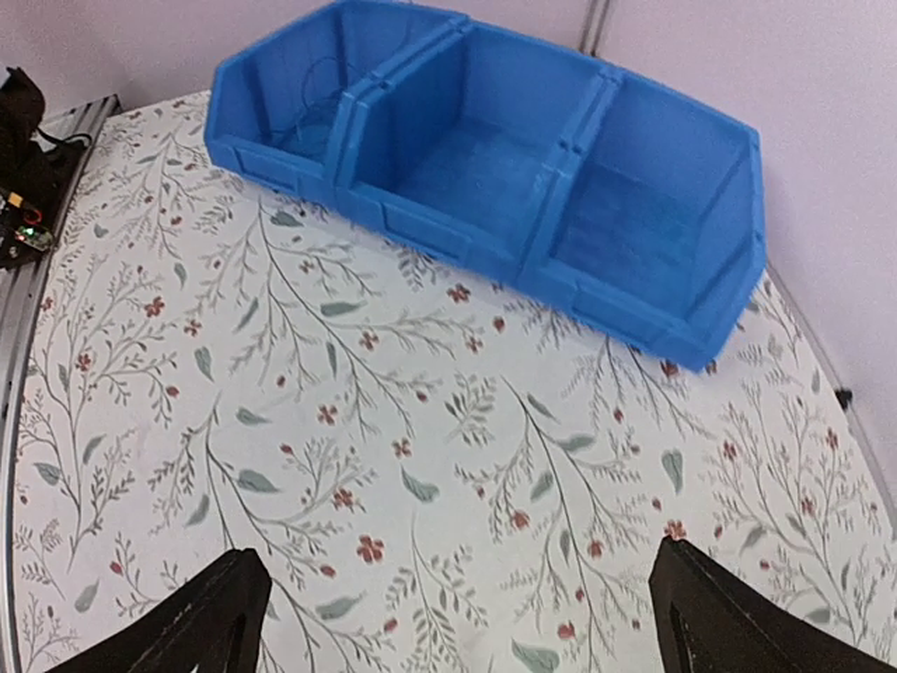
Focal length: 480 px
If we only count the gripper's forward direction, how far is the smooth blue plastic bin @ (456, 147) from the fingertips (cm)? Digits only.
43.2

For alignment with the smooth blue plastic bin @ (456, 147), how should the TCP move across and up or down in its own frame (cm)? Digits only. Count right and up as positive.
0.6, 6.2

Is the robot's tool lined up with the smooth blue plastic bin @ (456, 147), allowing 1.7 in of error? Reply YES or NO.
NO

